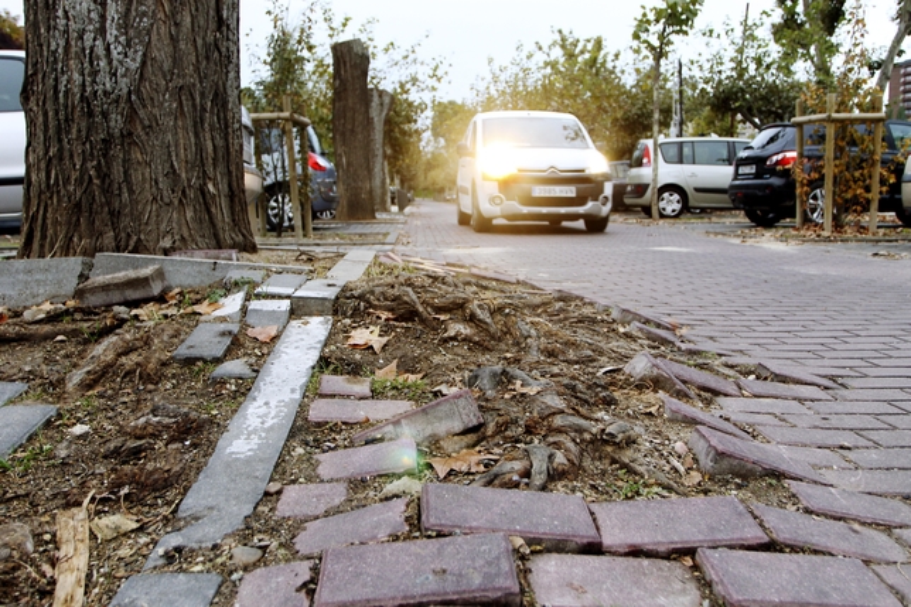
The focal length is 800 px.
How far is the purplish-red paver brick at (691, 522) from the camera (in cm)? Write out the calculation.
Endpoints: (598, 531), (756, 521)
Physical size ≈ 35.2 cm
Apparent size = √((756 − 598)² + (531 − 521)²) = 158 px
Depth = focal length × physical size / apparent size = 800 × 35.2 / 158 = 178.2 cm
